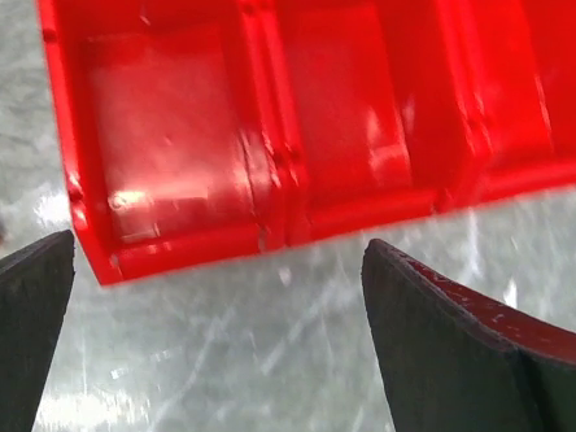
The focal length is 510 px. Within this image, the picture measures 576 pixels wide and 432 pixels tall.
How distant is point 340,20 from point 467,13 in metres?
0.097

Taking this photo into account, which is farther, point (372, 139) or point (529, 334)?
point (372, 139)

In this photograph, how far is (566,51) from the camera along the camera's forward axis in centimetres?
38.1

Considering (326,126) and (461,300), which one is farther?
(326,126)

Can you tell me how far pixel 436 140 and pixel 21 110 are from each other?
0.924ft

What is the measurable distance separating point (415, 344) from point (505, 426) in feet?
0.113

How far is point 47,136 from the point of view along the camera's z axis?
0.330 m

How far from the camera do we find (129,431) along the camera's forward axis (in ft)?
1.126

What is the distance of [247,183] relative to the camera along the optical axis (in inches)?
14.22

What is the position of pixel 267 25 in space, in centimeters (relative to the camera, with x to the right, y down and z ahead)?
(-1.2, -10.9, 28.5)

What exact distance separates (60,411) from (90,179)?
0.540ft

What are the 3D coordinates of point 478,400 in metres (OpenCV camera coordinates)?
(0.029, 0.028, 0.082)

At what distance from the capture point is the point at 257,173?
1.060 feet

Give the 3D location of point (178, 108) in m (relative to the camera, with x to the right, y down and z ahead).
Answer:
(-0.077, -0.076, 0.350)

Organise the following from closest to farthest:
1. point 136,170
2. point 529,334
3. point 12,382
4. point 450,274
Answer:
point 529,334, point 12,382, point 136,170, point 450,274

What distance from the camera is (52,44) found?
0.259m

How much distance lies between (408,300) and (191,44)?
29.2 cm

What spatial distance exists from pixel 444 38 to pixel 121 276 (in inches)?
9.63

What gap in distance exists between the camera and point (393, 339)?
0.123m

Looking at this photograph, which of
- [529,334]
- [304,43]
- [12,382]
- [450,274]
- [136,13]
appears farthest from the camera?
[450,274]

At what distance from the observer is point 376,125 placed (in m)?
0.383

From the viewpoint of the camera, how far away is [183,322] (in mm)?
352
